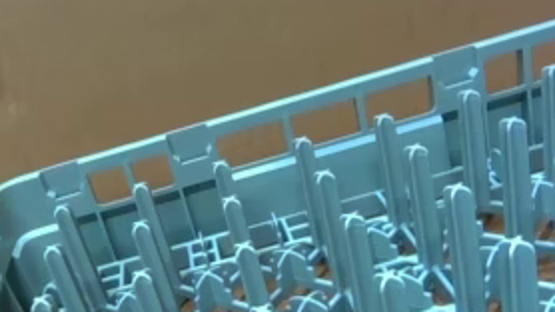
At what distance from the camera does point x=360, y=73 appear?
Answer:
624 mm
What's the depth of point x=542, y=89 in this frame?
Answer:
461 mm
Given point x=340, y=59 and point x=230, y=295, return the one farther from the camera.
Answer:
point x=340, y=59
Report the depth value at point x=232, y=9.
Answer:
581 mm
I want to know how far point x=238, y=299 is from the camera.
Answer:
412 mm
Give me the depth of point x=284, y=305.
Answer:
397 mm
